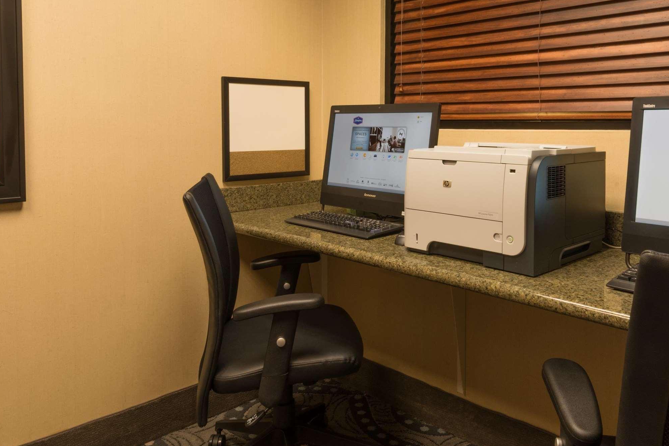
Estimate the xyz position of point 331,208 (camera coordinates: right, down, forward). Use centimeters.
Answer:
(0, -8, 259)

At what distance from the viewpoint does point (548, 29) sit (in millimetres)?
1926

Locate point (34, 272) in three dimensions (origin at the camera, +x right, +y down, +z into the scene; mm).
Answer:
(-1024, 150, 2078)

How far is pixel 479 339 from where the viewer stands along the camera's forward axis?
2242 mm

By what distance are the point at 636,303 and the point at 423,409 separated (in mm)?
1847

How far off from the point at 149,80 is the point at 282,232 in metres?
0.82

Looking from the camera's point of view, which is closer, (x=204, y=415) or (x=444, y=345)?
(x=204, y=415)

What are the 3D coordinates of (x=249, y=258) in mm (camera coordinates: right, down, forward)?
(-372, 145, 2619)

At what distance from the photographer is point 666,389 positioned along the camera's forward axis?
0.77 metres

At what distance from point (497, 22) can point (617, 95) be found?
58 cm

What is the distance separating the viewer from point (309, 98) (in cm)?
273

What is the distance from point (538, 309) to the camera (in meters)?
2.06

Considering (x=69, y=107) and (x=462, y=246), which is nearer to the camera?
(x=462, y=246)

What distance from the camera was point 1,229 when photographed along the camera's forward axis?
1.99 m

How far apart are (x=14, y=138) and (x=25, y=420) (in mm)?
968

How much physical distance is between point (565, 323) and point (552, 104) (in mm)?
789

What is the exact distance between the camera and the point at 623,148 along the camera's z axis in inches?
69.8

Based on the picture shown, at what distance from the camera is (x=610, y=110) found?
180 centimetres

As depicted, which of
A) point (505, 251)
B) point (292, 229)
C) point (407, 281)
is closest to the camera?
point (505, 251)

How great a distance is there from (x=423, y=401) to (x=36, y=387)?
1458 mm

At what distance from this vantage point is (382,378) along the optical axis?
264 centimetres

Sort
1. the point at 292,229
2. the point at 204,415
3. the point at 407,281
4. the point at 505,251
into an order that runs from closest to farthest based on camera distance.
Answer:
the point at 505,251
the point at 204,415
the point at 292,229
the point at 407,281
